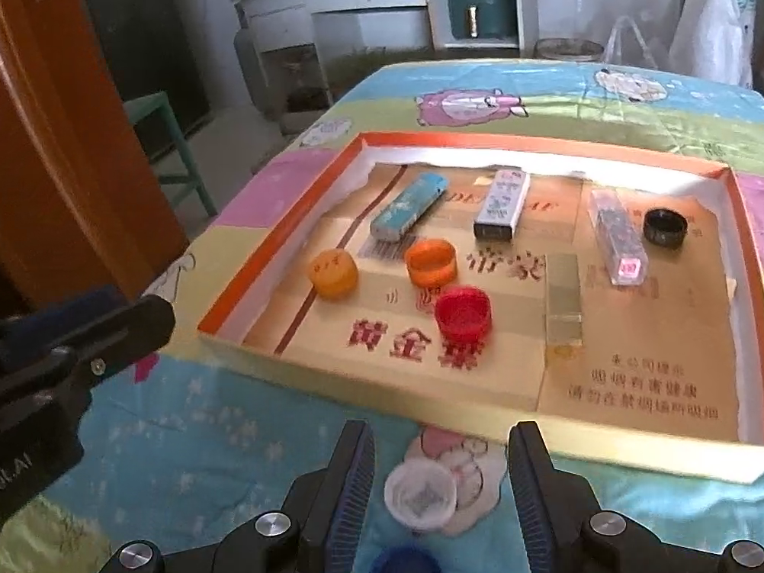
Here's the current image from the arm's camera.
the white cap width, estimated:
0.03 m
